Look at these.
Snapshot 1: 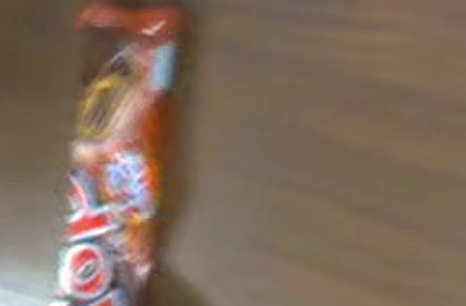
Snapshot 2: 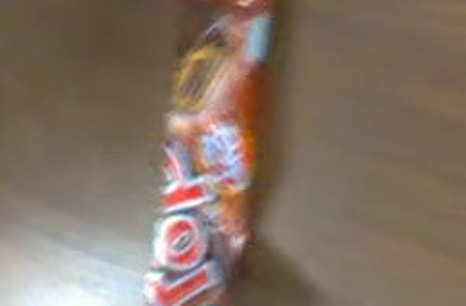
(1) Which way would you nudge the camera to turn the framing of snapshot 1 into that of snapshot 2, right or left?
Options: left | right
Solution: left
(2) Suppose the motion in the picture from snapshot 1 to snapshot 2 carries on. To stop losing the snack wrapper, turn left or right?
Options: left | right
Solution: right
